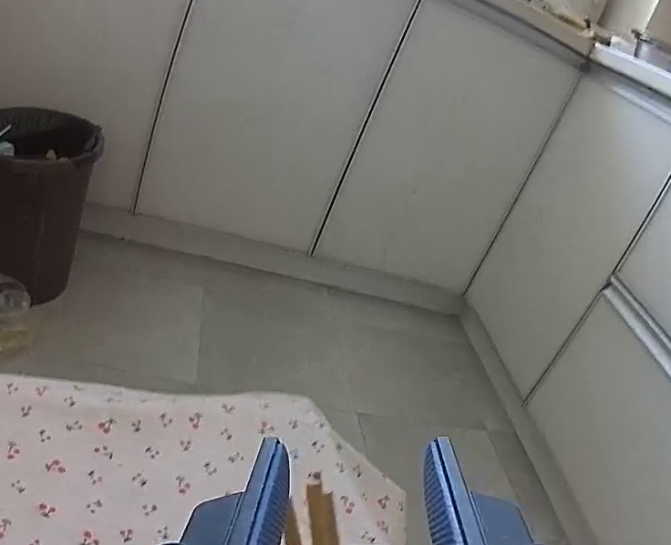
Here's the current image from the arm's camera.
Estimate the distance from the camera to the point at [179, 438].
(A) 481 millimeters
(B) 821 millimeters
A
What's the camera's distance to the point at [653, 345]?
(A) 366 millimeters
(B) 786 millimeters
B
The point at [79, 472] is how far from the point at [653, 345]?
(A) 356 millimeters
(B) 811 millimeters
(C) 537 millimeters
B
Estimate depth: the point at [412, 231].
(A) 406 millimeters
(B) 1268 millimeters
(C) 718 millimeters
B
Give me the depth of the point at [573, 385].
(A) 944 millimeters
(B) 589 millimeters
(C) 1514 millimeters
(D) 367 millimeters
A
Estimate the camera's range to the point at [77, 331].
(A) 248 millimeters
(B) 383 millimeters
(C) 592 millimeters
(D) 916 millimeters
D
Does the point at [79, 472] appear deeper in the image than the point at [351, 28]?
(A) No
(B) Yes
A
